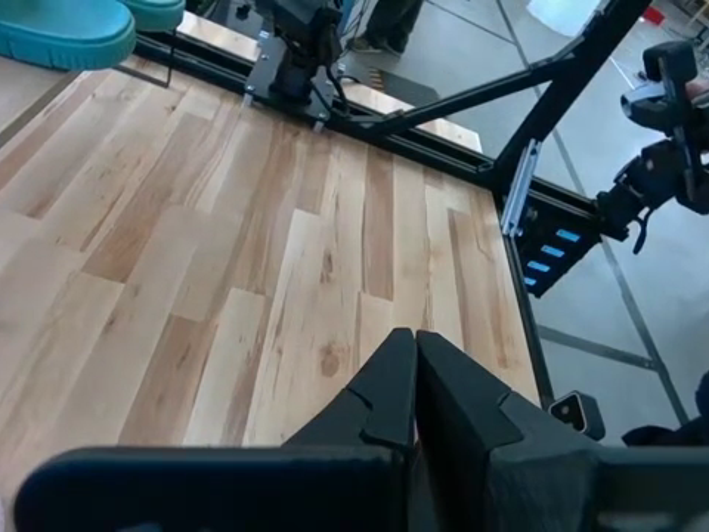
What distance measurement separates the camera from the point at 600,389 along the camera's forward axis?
1.791 meters

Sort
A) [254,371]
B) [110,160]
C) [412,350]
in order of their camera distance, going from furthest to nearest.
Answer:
[110,160]
[254,371]
[412,350]

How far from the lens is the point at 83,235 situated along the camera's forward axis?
0.452 metres

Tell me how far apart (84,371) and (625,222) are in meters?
0.838

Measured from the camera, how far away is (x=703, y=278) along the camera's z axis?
2737 millimetres

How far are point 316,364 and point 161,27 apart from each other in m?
0.326

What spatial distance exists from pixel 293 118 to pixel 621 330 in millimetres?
1959

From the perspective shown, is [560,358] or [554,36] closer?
[560,358]

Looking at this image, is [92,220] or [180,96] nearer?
[92,220]

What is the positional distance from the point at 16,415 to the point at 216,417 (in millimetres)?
133

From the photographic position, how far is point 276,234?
0.545m

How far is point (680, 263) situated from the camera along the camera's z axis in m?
2.737

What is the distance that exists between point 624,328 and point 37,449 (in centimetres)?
229.4

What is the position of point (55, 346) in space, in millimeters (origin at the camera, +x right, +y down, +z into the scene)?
(-231, 62, 379)

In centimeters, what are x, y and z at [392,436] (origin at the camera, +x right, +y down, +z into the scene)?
(0.5, 2.2, 6.1)

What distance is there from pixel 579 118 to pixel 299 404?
3.607 metres

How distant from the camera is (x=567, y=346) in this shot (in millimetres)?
1887

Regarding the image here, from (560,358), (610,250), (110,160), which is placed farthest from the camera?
(610,250)

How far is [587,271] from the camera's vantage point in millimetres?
2310

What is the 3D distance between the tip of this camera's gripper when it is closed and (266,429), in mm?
324

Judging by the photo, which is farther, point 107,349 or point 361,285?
point 361,285

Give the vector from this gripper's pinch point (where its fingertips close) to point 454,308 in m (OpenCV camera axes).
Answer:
(0.106, 0.031, 0.470)

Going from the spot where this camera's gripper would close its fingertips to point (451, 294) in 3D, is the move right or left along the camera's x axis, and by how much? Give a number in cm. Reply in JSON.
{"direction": "right", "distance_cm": 10.5}

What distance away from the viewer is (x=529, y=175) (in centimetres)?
72.7

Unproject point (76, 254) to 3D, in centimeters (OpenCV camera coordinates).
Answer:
(-24.7, -1.0, 43.6)

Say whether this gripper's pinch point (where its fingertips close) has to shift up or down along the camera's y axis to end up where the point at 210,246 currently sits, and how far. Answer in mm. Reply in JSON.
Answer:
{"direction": "up", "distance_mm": 40}

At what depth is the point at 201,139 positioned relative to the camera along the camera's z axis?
1.977ft
